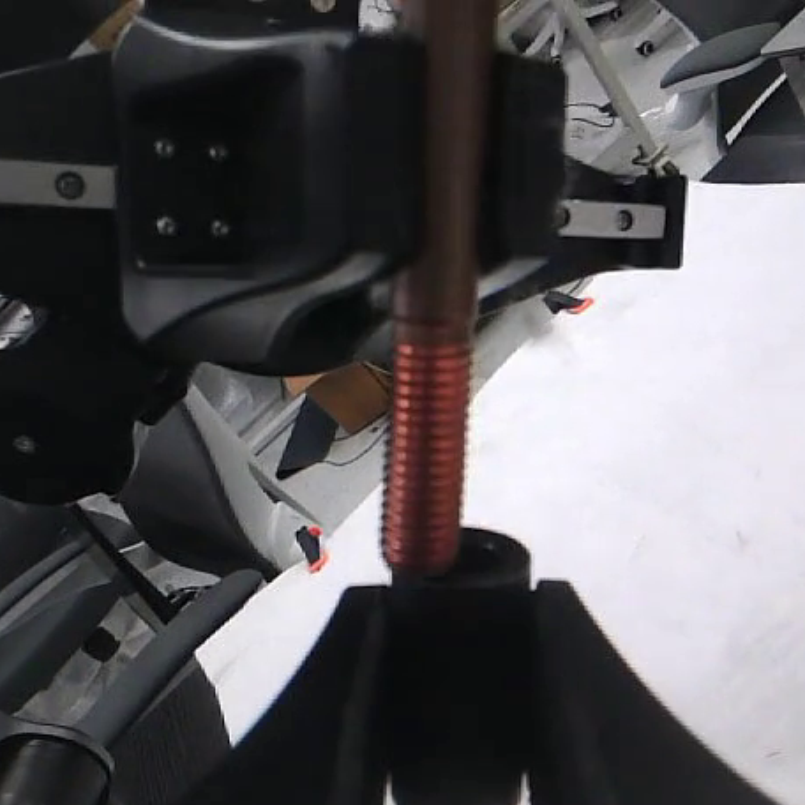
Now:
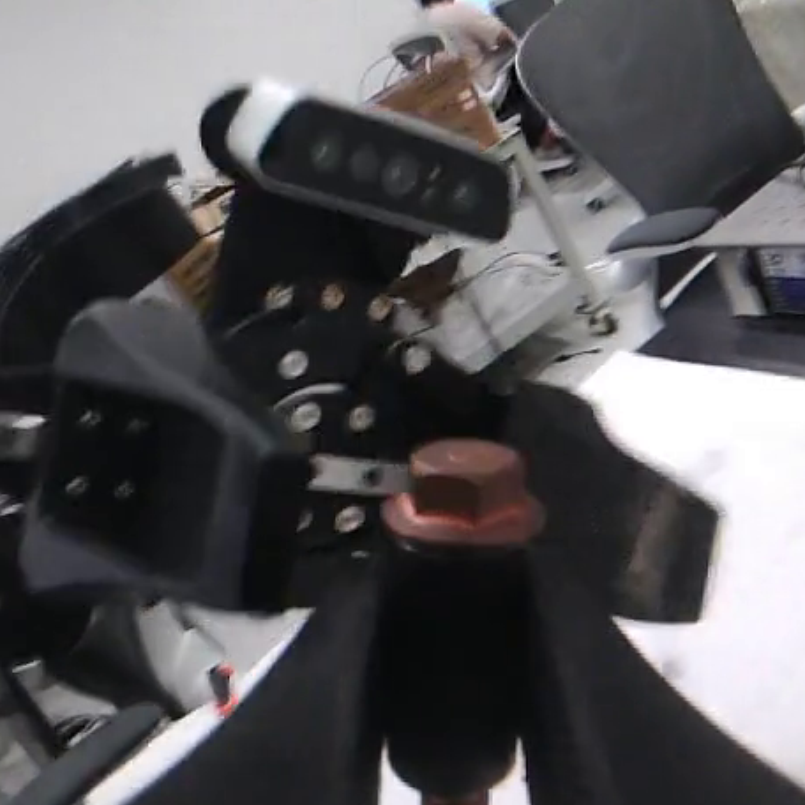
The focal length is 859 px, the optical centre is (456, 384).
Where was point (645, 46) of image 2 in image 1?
out of view
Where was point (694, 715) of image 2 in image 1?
on the gripper
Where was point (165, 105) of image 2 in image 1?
out of view
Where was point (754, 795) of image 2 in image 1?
on the gripper
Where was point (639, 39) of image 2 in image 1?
out of view
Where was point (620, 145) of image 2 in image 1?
out of view
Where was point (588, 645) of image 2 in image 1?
on the gripper
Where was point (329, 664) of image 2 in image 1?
on the gripper
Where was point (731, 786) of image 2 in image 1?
on the gripper
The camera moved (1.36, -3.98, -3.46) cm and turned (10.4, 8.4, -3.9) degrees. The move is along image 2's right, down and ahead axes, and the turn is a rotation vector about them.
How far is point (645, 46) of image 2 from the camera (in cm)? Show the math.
Match in image 1: out of view, so can't triangulate
Estimated depth ≈ 161.9 cm
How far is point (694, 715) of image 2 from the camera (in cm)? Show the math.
Match in image 1: it moves with the camera, so can't triangulate
Estimated depth ≈ 8.3 cm
